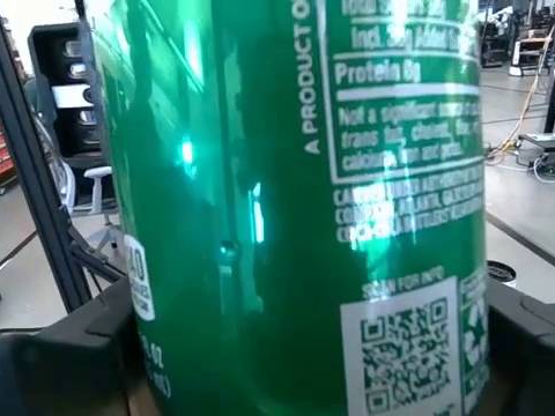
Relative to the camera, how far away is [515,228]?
2527 millimetres

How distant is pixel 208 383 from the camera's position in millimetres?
61

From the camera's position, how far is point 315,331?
5.8cm

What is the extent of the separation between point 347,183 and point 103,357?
50 mm

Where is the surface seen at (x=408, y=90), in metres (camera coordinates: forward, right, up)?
(0.059, 0.020, 0.018)

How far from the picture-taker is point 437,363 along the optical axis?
0.062 m

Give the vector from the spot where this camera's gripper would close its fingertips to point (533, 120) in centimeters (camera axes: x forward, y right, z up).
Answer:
(401.2, 271.9, 94.9)

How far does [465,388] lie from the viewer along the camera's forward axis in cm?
6.5

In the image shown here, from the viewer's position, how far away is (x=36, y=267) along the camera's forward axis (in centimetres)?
280.6

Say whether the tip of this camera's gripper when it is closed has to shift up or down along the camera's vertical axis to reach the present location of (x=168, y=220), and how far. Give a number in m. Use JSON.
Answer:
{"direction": "up", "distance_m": 0.017}

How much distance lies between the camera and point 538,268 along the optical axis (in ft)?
6.889

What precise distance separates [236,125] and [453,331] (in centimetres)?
4.9

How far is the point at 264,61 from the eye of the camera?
0.054m

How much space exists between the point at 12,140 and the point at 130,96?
1.816 ft

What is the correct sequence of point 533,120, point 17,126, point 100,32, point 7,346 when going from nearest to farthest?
point 7,346 < point 100,32 < point 17,126 < point 533,120

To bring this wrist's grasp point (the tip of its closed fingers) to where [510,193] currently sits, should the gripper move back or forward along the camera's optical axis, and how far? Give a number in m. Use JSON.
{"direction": "forward", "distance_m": 2.929}

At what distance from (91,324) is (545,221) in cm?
309.9

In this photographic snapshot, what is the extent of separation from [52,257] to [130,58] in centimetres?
59.1

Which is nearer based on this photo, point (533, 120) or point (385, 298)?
point (385, 298)

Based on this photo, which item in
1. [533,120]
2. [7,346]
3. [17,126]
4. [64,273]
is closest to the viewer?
[7,346]

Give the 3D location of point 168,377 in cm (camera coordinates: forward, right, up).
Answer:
(6.4, -1.9, -3.0)

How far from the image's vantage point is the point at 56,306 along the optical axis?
2.307 meters

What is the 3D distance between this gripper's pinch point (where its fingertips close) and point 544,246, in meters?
2.701

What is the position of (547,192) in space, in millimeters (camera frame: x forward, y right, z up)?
(3006, 2092, 121)

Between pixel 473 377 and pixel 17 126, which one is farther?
pixel 17 126

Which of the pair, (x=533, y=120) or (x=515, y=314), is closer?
(x=515, y=314)
